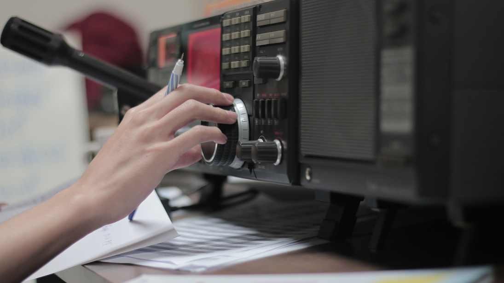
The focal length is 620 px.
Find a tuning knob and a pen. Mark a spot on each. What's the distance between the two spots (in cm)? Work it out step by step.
Tuning knob: pixel (233, 139), depth ≈ 59.1 cm
Pen: pixel (168, 90), depth ≈ 58.9 cm
Gap across the image ≈ 7.6 cm
Depth gap = 59.1 - 58.9 = 0.2 cm
Distance = √(gap across the image² + depth gap²) = √(7.6² + 0.2²) = 7.6 cm
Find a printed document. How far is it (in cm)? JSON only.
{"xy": [234, 236], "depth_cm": 60.5}
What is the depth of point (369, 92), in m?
0.474
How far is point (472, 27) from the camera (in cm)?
45.9
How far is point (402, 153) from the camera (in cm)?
45.1
